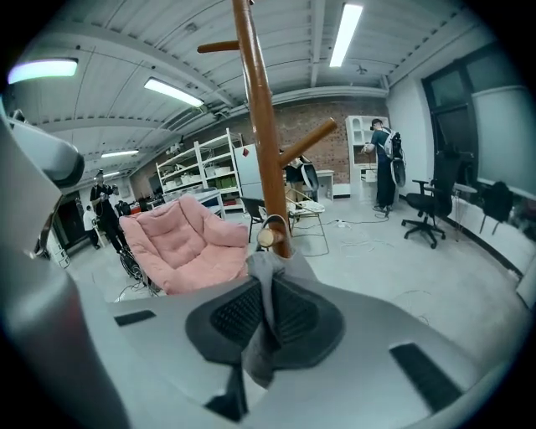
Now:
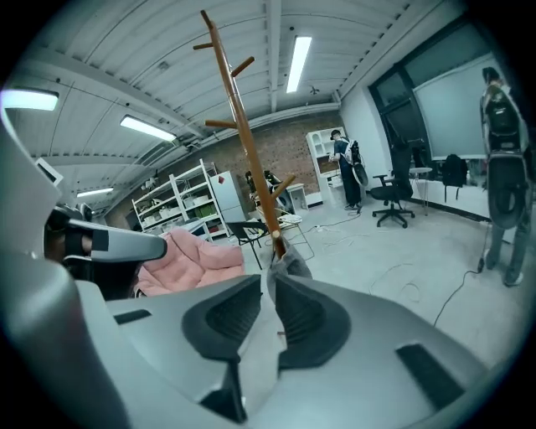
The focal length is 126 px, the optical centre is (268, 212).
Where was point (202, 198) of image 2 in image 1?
[224, 168]
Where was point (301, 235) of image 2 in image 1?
[320, 226]
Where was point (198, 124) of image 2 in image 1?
[229, 91]
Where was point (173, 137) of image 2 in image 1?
[201, 103]
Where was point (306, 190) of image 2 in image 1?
[335, 179]
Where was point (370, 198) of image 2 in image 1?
[403, 204]
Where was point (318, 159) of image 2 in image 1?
[355, 147]
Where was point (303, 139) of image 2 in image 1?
[342, 122]
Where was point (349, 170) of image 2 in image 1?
[387, 166]
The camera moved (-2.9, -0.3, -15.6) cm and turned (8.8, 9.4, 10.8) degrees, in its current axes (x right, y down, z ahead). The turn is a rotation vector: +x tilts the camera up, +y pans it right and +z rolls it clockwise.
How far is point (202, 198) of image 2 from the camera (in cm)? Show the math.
Same point in image 1: (224, 168)
Lens distortion: small
Corrected for the turn = (224, 168) rotated by (-8.8, -9.4, -10.8) degrees = (195, 197)
Parallax in x = 195 - 202 = -7 px, too small to triangulate
Depth ≈ 284.4 cm
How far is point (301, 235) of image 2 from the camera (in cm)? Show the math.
Same point in image 1: (320, 226)
Lens distortion: small
Corrected for the turn = (320, 226) rotated by (-8.8, -9.4, -10.8) degrees = (302, 237)
Parallax in y = 237 - 235 = 2 px, too small to triangulate
Depth ≈ 195.3 cm
